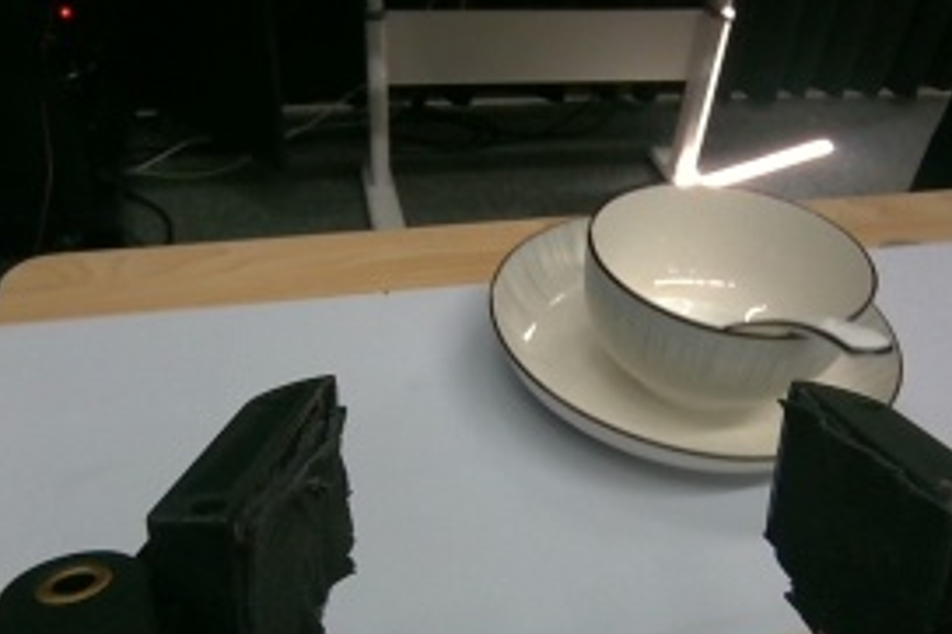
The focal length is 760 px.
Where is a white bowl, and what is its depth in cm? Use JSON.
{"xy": [715, 260], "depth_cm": 35.0}
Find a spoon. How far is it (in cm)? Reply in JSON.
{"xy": [831, 331], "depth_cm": 26.5}
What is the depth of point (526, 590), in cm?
26.4
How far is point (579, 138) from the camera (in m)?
2.101
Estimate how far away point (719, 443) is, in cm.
31.0
